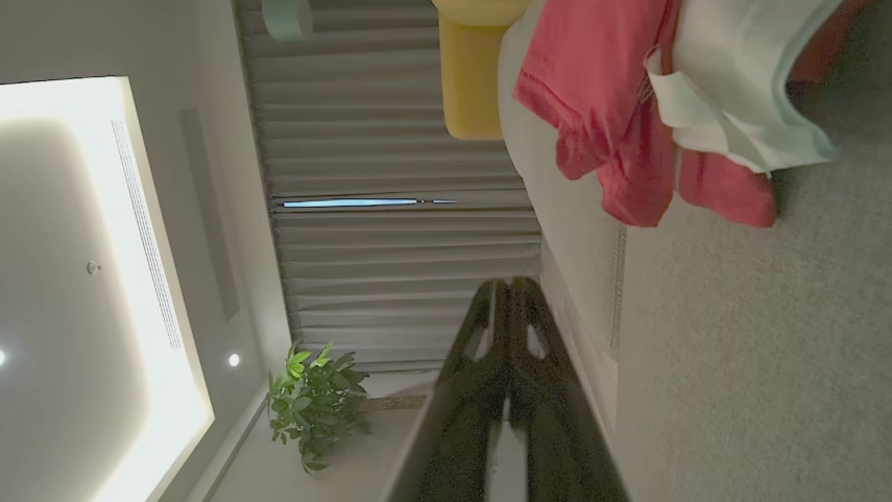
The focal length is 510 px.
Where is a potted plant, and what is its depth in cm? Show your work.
Location: (315, 398)
Edges: (314, 358), (322, 468)
Span in pixels = √((322 − 314)² + (468 − 358)²) = 110 px
True span ≈ 74.3 cm
Depth = focal length × true span / span in pixels = 510 × 74.3 / 110 = 344.5 cm
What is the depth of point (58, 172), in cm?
221.5
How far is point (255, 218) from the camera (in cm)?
380.8
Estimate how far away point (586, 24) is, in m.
0.204
